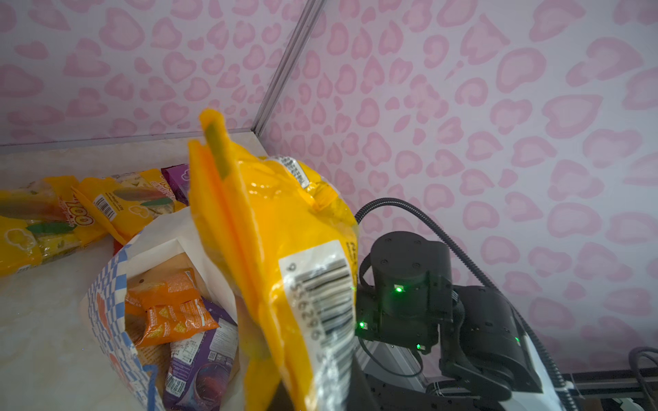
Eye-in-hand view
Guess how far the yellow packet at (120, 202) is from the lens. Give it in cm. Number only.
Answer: 42.7
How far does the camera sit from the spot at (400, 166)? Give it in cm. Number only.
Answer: 62.0
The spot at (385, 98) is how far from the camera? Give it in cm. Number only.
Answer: 59.4
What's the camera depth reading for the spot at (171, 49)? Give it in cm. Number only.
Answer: 51.2
